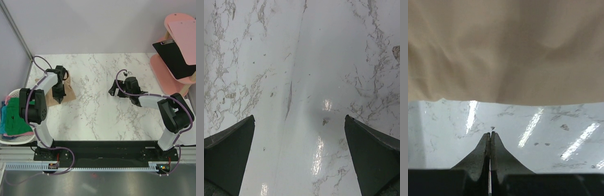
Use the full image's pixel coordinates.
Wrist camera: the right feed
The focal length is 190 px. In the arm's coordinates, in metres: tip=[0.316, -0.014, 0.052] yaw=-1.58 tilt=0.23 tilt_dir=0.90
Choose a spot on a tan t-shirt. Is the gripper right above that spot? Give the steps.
Tan t-shirt: pixel (490, 47)
Spot straight below the gripper: (498, 104)
Gap right in the picture ≈ -0.003 m
Gap up in the picture ≈ 0.067 m
Picture right, in the arm's axes = (cos(yaw), sin(yaw)) = (cos(-1.58), sin(-1.58)) = (-0.009, -1.000)
Picture up, in the arm's axes = (-sin(yaw), cos(yaw)) = (1.000, -0.009)
Move = gap right · picture right + gap up · picture up = -0.003 · (-0.009, -1.000) + 0.067 · (1.000, -0.009) = (0.067, 0.002) m
Goal = tip + move = (0.316, -0.014) + (0.067, 0.002) = (0.383, -0.012) m
Distance to move = √(0.067² + 0.002²) = 0.067 m
Lined up (within 0.02 m)? 0.067 ≥ 0.02, so no
